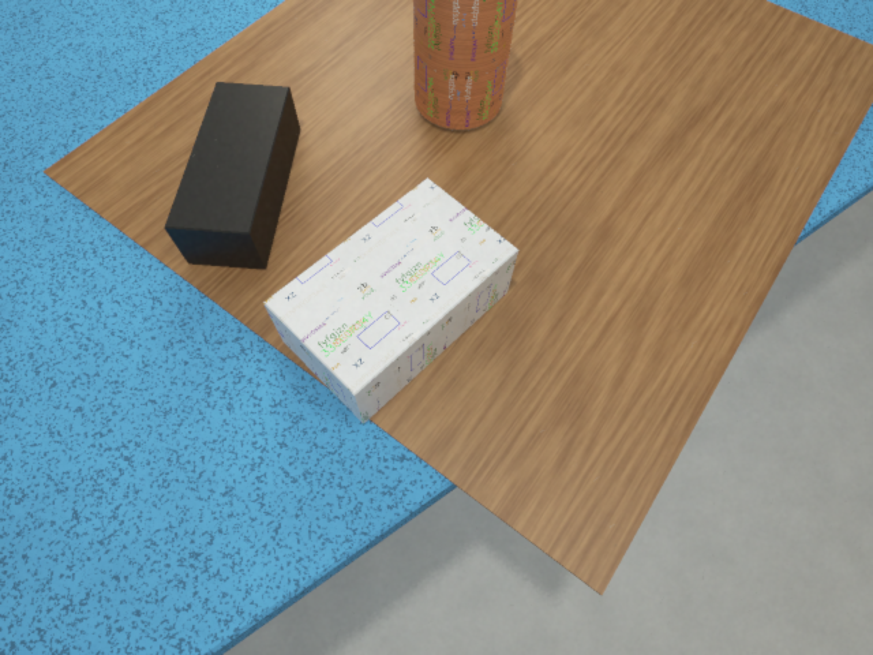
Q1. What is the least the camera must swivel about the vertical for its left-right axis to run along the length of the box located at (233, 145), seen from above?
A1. 86 deg.

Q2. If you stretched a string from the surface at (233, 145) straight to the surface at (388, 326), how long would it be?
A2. 6.5 inches.

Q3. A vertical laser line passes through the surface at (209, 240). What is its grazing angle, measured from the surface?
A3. 0 deg.

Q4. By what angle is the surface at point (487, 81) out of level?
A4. 90 deg.

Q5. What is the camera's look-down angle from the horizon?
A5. 63 deg.

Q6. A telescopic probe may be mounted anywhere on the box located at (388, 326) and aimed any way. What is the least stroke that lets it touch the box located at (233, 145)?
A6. 1.8 inches.

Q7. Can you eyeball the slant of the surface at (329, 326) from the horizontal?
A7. 0 deg.

